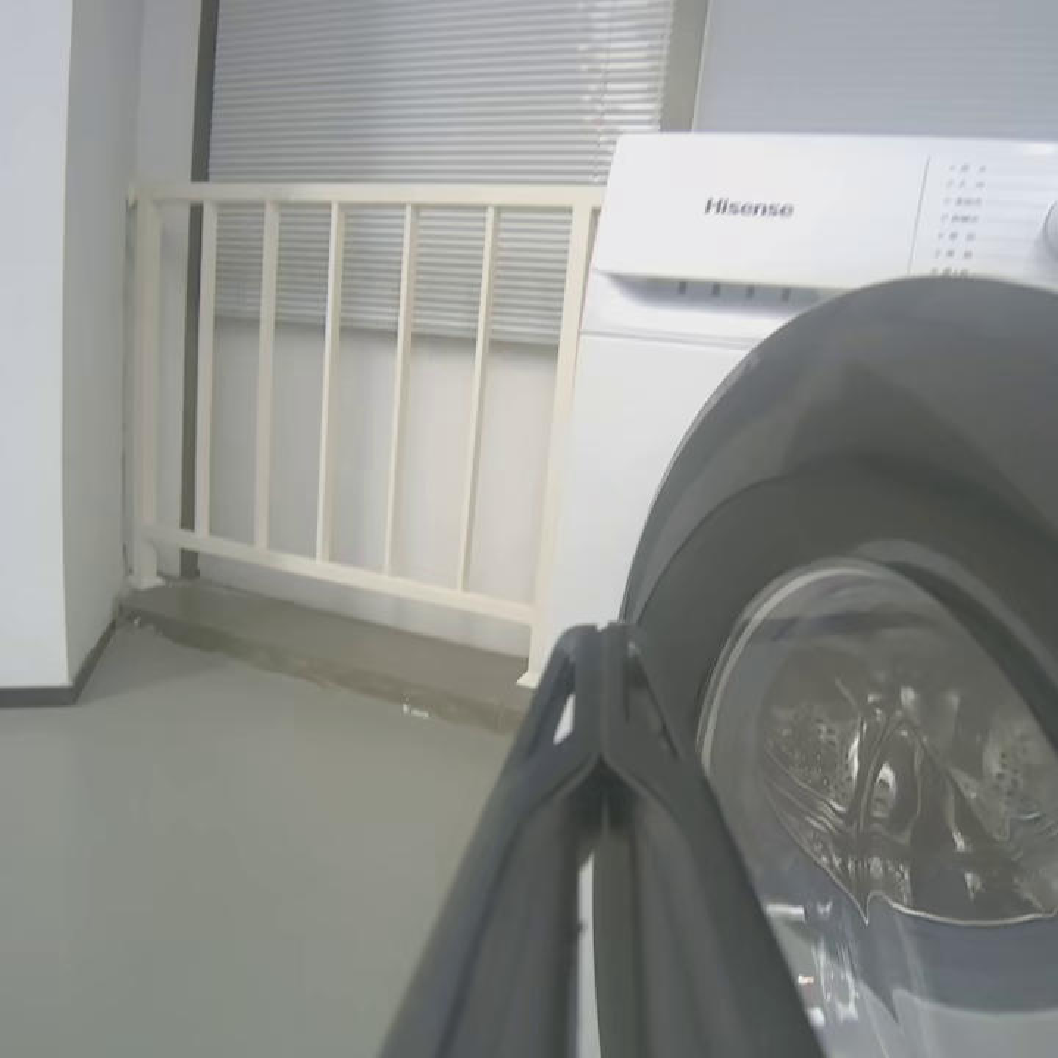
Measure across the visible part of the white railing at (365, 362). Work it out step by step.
Physical span ≈ 77.7 cm
Endpoints: (363, 589), (367, 184)
Span in the image = √((367 − 363)² + (589 − 184)²) = 405 px
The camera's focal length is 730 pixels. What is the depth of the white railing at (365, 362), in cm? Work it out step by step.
Depth = focal length × physical span ÷ span in the image = 730 × 77.7 ÷ 405 = 140.1 cm
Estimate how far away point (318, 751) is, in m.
1.207
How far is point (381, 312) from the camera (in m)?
1.386
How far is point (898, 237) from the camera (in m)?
0.425
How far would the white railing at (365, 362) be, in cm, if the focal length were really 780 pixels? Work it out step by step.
Depth = focal length × physical span ÷ span in the image = 780 × 77.7 ÷ 405 = 149.6 cm
